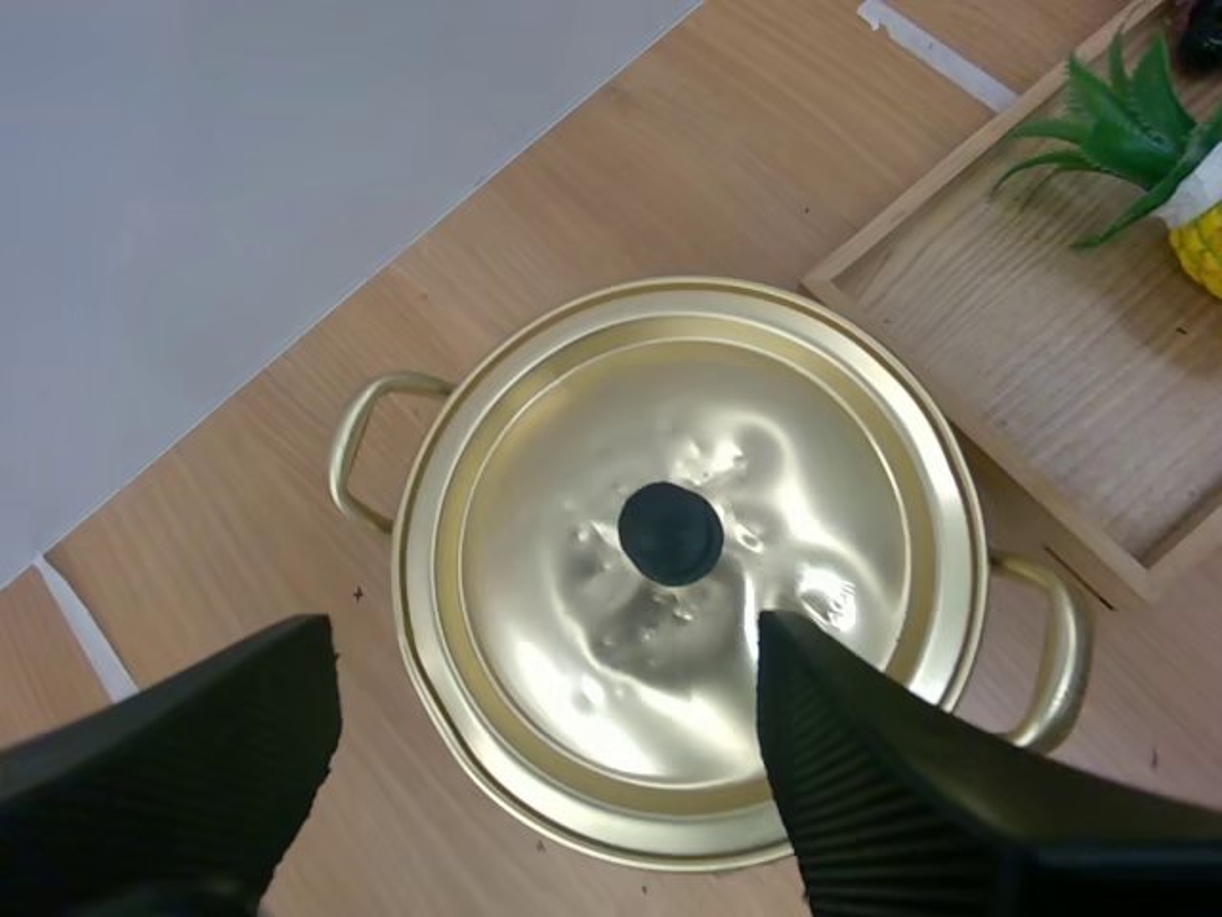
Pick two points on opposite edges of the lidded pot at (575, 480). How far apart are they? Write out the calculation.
Real size ≈ 16.9 cm
Opposite edges: (413, 683), (964, 462)
Size in pixels = sqrt((964 - 413)^2 + (683 - 462)^2) = 594 px
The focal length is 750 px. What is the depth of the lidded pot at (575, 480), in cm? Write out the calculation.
Distance from the camera = focal length * real size / size in pixels = 750 * 16.9 / 594 = 21.3 cm
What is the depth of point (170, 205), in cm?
30.6
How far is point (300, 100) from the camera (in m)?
0.309
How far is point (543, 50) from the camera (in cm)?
33.1
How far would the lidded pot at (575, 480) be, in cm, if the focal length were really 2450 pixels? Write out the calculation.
Distance from the camera = focal length * real size / size in pixels = 2450 * 16.9 / 594 = 69.7 cm
